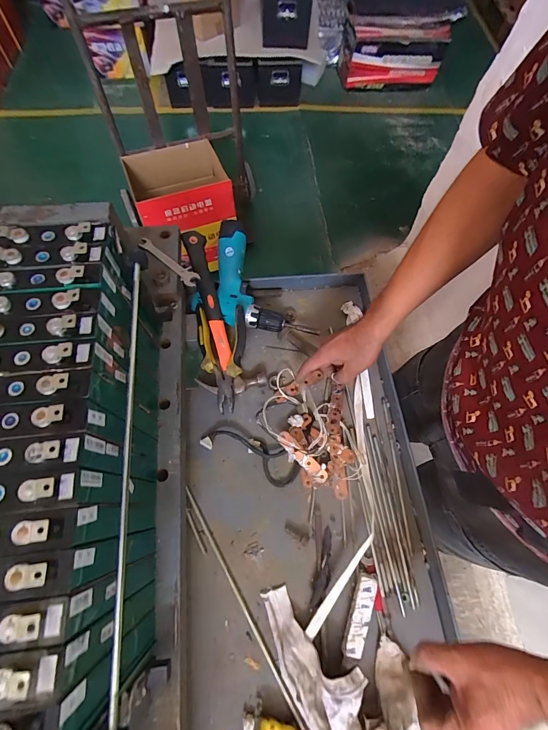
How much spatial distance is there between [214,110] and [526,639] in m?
2.618

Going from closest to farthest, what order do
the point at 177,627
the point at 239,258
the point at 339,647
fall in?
the point at 177,627 < the point at 339,647 < the point at 239,258

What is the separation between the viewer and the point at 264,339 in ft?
2.208

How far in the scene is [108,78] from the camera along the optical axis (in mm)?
1728

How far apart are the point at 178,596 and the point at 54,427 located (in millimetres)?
293

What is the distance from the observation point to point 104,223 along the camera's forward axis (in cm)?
38.8

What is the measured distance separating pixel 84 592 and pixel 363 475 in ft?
1.330

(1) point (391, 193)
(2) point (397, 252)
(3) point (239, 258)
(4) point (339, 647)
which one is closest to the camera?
(4) point (339, 647)

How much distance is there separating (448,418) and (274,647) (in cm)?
41.5

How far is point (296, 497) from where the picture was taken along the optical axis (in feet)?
1.845

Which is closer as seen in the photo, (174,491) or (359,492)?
(174,491)

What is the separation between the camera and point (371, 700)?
0.450m

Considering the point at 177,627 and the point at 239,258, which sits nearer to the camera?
the point at 177,627

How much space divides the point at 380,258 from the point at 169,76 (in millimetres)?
1391

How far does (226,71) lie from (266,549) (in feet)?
7.575

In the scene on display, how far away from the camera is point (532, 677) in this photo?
309 mm

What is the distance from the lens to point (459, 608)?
3.306ft

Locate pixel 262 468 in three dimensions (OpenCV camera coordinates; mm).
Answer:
(-20, 181, 579)

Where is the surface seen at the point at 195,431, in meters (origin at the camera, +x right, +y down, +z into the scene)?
(-0.142, 0.120, 0.603)

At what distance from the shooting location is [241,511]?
0.552 m

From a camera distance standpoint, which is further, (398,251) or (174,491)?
(398,251)

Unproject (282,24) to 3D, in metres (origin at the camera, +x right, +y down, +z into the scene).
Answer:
(0.043, -1.816, 1.768)

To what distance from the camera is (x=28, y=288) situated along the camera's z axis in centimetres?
34.9
